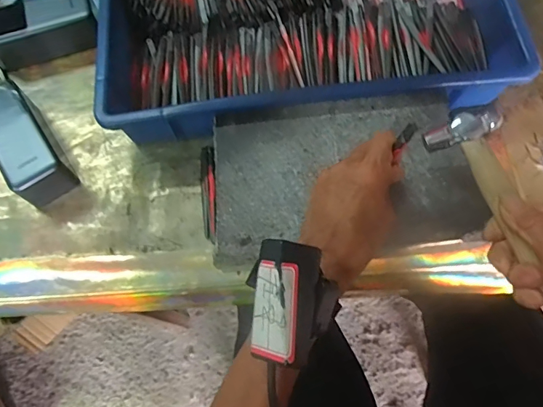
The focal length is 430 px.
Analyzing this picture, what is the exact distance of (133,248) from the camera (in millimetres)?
432

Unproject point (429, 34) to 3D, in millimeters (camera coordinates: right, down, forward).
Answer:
(170, -181, 462)

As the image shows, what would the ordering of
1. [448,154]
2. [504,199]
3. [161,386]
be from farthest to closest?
[161,386]
[448,154]
[504,199]

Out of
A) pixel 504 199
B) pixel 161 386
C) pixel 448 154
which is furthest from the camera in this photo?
pixel 161 386

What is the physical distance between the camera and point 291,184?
395 mm

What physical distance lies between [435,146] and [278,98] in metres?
0.153

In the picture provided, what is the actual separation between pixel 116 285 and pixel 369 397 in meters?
0.295

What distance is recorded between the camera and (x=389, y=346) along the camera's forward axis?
35.83 inches

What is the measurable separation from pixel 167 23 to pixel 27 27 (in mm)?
155

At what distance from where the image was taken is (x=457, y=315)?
48.9 centimetres

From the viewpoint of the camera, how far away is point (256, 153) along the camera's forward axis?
405 mm

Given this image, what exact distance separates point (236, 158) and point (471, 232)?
21.8 cm

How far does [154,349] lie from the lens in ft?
2.955

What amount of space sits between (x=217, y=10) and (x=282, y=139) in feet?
0.638

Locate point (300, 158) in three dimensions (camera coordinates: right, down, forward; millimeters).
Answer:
(27, -42, 403)

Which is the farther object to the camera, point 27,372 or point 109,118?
point 27,372

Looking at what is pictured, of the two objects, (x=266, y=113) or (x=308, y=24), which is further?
(x=308, y=24)

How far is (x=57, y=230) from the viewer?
0.441m

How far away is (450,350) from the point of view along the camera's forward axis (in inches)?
19.02

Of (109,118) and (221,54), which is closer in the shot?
(109,118)

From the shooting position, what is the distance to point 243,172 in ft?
1.307

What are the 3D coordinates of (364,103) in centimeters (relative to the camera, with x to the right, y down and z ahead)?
(9.1, -9.8, 42.0)

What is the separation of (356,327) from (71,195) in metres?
0.676
